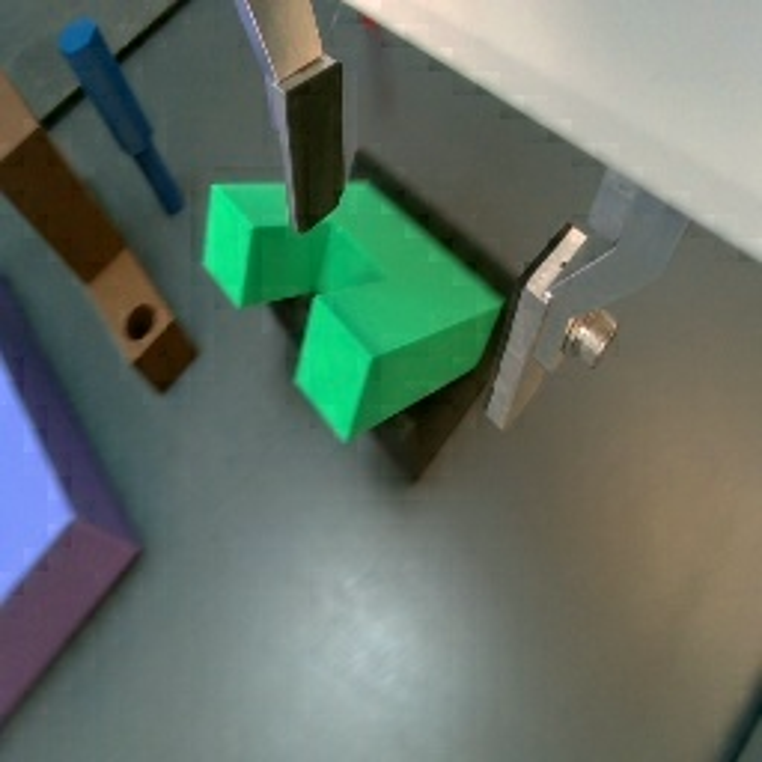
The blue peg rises 0.099 meters from the table.
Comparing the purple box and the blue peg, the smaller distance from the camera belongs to the purple box.
